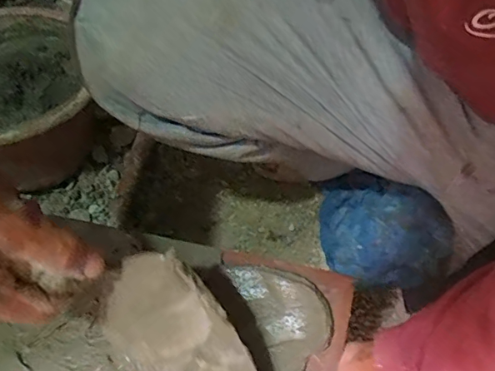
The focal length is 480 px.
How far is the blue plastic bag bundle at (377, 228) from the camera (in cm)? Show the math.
Edges: (319, 228), (454, 229)
True size: about 16.7 cm
Size in pixels = sqrt((454 - 319)^2 + (229 - 228)^2) = 135 px
Depth = focal length * true size / size in pixels = 480 * 16.7 / 135 = 59.4 cm
